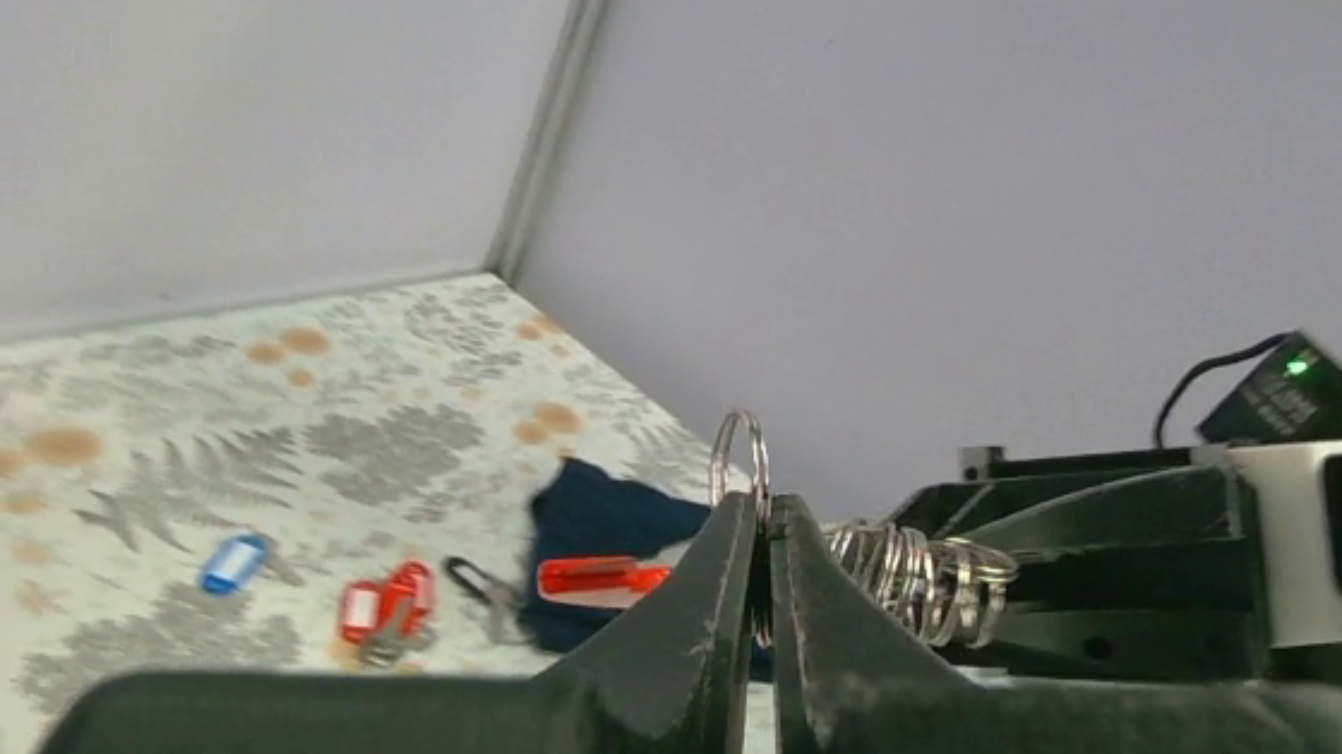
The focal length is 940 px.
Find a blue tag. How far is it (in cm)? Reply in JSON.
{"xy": [236, 560], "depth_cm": 57.4}
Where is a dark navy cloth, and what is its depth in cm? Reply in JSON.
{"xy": [589, 512], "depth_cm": 70.6}
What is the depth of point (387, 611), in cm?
58.8
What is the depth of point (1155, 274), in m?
0.731
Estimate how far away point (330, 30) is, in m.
0.729
